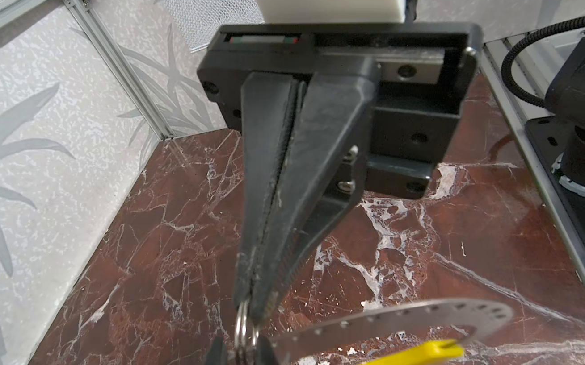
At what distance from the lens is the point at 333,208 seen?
13.6cm

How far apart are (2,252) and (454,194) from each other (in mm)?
697

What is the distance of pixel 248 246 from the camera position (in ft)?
0.32

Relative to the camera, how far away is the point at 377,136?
133 mm

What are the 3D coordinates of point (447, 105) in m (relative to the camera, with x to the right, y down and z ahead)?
(0.053, -0.026, 0.118)

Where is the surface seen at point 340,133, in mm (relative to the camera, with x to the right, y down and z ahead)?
(14, -15, 99)

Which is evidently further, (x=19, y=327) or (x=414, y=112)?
(x=19, y=327)

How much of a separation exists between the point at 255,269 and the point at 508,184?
0.41 meters

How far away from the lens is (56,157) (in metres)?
0.53

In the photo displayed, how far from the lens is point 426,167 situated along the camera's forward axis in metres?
0.14

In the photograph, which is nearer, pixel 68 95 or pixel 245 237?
pixel 245 237

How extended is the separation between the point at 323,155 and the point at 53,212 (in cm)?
63.9

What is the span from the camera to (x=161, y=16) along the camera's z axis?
0.61 meters

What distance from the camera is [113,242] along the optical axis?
1.811ft

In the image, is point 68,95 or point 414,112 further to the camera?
point 68,95

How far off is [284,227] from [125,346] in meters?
0.44

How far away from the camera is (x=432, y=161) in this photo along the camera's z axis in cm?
13.5

